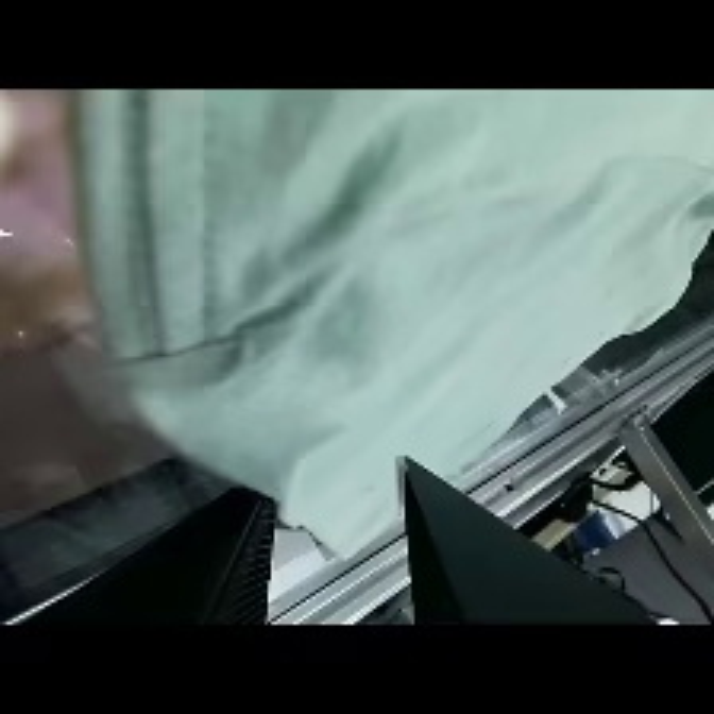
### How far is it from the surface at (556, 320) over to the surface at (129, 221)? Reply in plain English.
Just about 7.1 inches.

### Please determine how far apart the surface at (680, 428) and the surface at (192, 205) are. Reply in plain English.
26.8 inches

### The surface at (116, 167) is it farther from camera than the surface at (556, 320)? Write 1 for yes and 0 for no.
0

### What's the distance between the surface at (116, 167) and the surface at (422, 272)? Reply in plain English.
Around 3.1 inches, point to point.

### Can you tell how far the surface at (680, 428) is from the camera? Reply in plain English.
It's 26.9 inches away.

